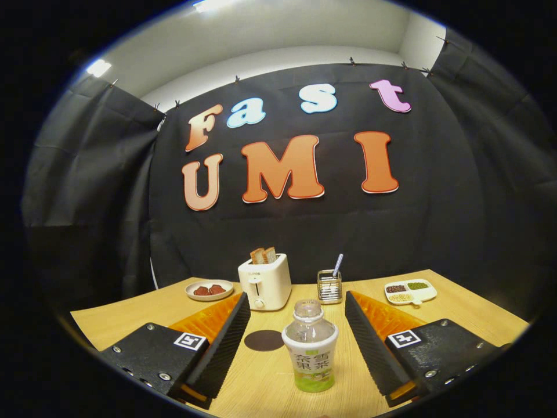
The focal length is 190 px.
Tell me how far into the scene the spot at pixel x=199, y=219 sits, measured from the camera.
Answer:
93.8 centimetres from the camera.
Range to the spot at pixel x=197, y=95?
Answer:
Looks like 122.9 centimetres.
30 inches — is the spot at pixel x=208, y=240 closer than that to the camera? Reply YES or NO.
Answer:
NO.
